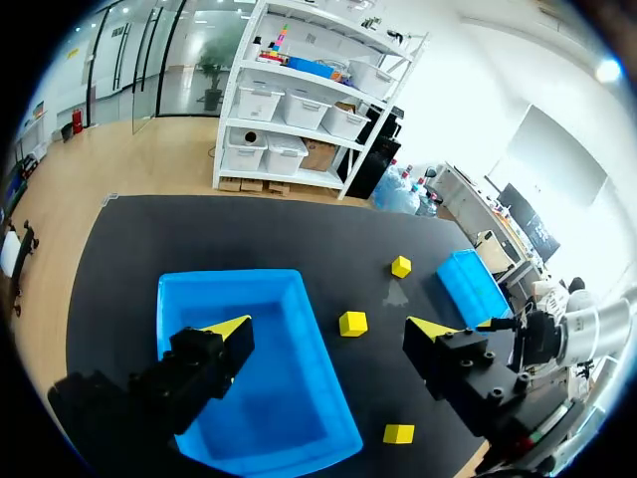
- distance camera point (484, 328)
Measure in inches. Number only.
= 12.4
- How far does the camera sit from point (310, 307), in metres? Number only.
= 0.234
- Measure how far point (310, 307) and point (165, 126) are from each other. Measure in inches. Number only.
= 115.8
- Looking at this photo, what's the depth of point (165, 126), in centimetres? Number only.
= 172.5
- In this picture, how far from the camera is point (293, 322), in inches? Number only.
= 10.1
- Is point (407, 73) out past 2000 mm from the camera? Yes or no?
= No
